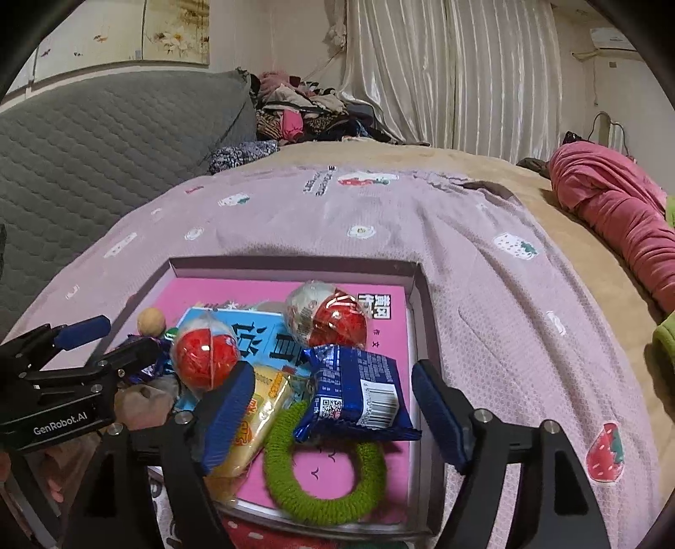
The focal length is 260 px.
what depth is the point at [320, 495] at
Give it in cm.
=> 12 cm.
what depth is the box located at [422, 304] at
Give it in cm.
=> 22 cm.
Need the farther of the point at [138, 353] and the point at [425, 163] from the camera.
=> The point at [425, 163].
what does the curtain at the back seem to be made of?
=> it looks like a shiny, satiny fabric.
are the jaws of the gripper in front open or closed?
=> they're open, with a wide gap between the two blue pads.
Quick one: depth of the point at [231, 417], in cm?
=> 8 cm.
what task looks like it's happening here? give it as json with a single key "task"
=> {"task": "picking up or placing small items in a shallow box on a bed"}
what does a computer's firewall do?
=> it filters network traffic to block connections that aren't allowed.
